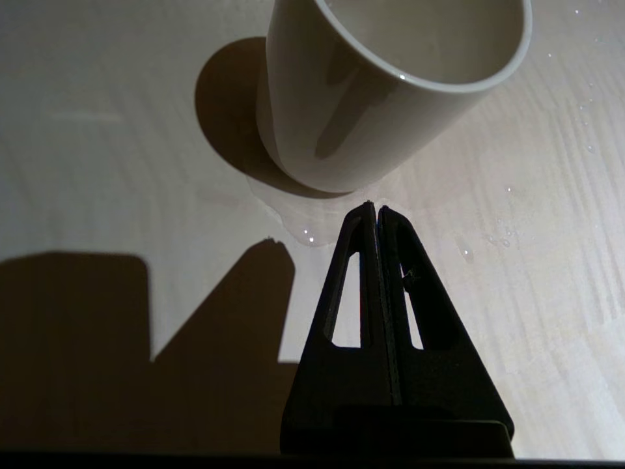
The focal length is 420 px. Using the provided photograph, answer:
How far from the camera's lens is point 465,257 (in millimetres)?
226

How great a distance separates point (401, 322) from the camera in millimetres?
87

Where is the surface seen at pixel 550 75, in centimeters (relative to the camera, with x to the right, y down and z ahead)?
(16.4, -11.0, 28.2)

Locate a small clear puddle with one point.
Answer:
(306, 225)

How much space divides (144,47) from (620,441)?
32.4 cm

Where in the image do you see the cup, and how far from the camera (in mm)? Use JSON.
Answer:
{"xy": [377, 85], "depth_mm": 114}

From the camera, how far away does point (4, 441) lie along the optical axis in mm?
155

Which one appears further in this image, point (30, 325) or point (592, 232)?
point (592, 232)

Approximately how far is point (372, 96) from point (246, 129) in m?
0.11

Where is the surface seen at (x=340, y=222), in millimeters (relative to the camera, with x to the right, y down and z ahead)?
(14, -6, 213)

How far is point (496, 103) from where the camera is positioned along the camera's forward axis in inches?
10.32

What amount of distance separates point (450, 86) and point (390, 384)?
0.08 m

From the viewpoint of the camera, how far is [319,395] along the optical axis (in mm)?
73

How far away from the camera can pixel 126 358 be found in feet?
0.56

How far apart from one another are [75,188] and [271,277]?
0.298 feet

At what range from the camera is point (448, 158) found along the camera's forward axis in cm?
24.2

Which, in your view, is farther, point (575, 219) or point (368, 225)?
point (575, 219)

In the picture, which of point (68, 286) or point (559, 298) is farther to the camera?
point (559, 298)

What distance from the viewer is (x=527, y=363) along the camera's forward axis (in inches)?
8.55
